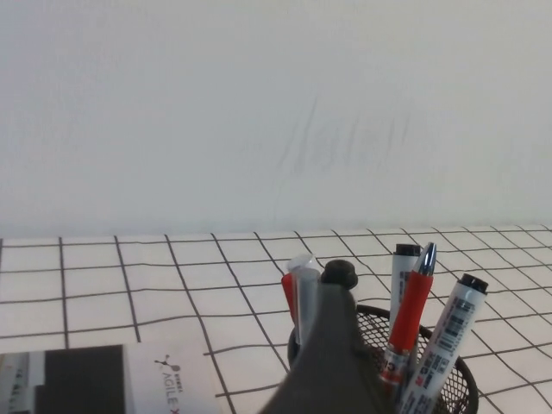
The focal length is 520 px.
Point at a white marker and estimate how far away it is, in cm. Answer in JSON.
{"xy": [467, 299], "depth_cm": 26.2}
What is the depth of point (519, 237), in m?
0.734
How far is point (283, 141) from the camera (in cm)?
55.3
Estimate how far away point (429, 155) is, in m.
0.634
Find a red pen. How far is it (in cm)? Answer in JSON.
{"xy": [403, 336], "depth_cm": 26.8}
